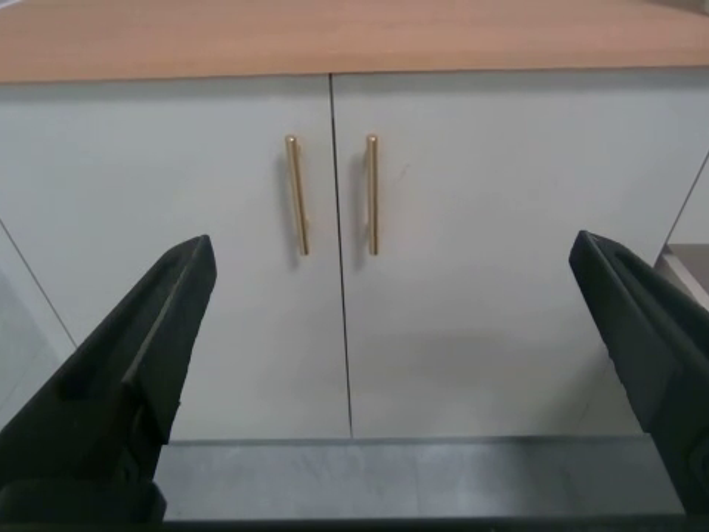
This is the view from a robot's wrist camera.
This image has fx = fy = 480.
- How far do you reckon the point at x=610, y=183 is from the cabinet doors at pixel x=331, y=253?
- 329 millimeters.
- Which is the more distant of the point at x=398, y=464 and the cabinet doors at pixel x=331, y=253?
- The point at x=398, y=464.
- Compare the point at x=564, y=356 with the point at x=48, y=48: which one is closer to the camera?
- The point at x=48, y=48.
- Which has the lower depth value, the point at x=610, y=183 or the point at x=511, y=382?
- The point at x=610, y=183.
